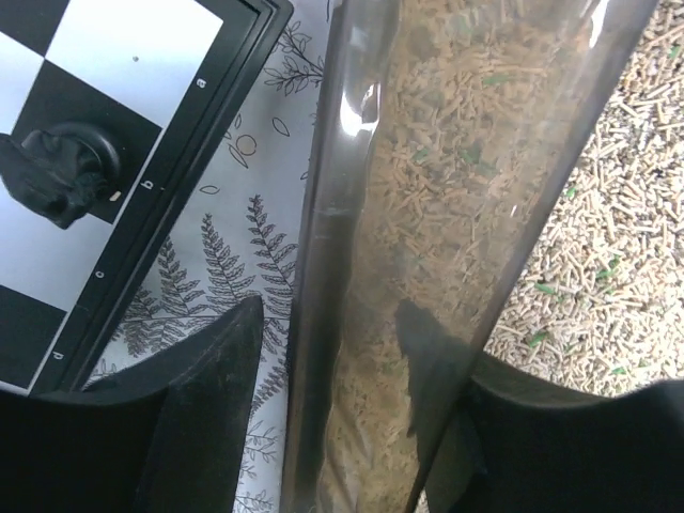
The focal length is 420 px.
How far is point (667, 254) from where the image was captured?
182mm

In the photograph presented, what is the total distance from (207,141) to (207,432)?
3.37 inches

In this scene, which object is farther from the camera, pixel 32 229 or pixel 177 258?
pixel 177 258

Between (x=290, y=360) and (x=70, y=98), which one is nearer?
(x=70, y=98)

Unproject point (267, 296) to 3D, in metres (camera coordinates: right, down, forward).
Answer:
(-0.027, 0.015, 0.174)

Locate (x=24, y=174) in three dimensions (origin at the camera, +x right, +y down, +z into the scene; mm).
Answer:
(-69, -19, 92)

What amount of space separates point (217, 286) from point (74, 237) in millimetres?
54

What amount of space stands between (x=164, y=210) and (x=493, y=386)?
110 mm

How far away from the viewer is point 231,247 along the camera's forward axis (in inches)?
6.46

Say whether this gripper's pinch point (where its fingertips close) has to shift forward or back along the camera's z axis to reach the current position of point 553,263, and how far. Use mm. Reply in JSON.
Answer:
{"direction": "forward", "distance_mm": 26}

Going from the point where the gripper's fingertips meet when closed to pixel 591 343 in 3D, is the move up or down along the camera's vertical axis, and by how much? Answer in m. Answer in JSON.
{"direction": "down", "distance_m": 0.021}

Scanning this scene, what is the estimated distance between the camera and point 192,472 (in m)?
0.080

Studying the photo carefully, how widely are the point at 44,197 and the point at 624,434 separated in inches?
4.33

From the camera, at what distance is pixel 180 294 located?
0.548 ft

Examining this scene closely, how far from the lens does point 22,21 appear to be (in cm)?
11.3

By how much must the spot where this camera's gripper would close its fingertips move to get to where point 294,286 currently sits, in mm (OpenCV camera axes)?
(-15, -7, 26)

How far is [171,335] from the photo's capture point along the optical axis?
17.2cm

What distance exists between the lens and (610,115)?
0.523 ft

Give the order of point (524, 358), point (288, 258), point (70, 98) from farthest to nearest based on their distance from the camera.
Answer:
1. point (524, 358)
2. point (288, 258)
3. point (70, 98)

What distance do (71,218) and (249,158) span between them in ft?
0.235

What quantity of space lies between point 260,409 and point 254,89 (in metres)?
0.137

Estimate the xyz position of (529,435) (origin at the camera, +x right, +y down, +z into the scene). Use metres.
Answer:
(0.024, 0.022, 0.051)

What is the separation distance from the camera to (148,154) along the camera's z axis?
0.422 ft

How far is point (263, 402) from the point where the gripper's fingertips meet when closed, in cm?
7.0

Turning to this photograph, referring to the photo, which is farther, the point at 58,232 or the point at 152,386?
the point at 58,232

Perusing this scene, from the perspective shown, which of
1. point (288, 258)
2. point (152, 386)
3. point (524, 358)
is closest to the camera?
point (152, 386)

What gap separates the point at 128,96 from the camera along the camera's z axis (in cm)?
12.2
